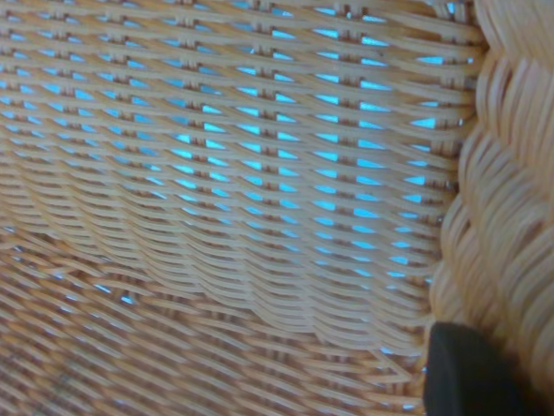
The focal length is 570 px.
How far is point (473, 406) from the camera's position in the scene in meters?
0.091

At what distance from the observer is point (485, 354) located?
0.106 m

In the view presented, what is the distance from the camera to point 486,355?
0.105 m

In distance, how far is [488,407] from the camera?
0.090 meters

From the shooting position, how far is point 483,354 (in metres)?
0.105

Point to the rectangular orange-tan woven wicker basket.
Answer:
[225, 194]

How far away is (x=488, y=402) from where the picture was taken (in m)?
0.092
